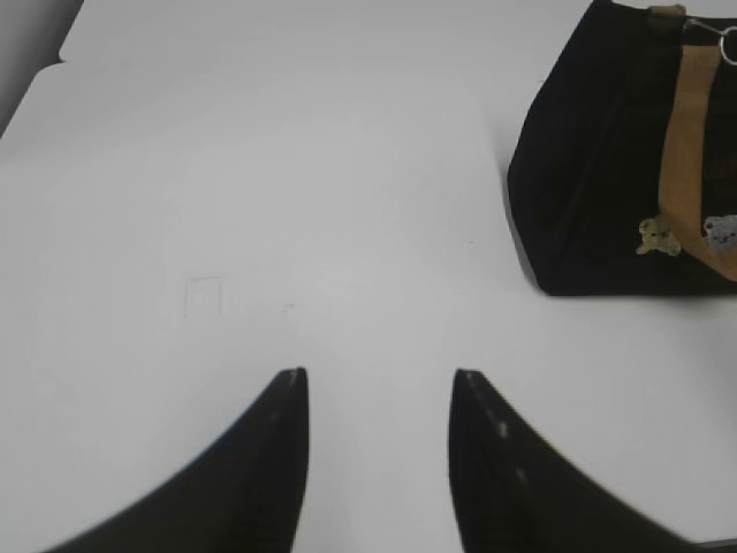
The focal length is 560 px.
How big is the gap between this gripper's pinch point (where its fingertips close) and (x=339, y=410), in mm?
256

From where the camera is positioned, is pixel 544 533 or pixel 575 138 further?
pixel 575 138

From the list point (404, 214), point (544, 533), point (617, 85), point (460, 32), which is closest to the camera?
point (544, 533)

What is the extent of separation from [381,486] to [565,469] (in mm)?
274

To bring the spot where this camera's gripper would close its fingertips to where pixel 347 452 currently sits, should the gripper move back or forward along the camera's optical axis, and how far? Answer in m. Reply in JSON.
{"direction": "forward", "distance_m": 0.228}

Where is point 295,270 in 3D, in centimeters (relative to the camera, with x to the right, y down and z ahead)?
(-5.9, 0.8, 43.8)

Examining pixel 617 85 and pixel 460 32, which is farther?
pixel 460 32

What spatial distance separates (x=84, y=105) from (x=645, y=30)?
0.503m

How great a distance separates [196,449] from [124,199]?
0.235 meters

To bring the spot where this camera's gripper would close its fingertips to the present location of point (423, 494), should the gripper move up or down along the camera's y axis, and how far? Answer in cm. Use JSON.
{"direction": "down", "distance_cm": 10.5}

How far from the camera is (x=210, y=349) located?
39.2 centimetres

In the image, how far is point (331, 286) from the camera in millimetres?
429

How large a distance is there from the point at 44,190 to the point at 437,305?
0.347 meters

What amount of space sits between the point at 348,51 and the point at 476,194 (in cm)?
25.7

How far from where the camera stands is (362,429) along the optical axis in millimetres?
358

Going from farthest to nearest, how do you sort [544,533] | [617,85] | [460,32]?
[460,32]
[617,85]
[544,533]

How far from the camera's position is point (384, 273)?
0.437 m

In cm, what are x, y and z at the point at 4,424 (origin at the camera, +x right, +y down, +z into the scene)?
(-22.9, 10.2, 35.5)

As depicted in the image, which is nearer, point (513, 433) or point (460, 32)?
point (513, 433)

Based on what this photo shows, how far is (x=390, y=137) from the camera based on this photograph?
542 mm

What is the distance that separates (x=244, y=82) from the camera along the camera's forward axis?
0.595m

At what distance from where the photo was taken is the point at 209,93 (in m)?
0.582

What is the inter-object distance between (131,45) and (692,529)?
0.676 m

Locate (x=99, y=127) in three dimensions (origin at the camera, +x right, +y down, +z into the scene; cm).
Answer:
(-25.9, -12.7, 54.3)

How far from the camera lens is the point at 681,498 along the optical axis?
13.30 inches

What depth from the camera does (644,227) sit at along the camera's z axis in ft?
1.267

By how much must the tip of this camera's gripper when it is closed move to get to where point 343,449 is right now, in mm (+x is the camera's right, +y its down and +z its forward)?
(-19, 84, 229)
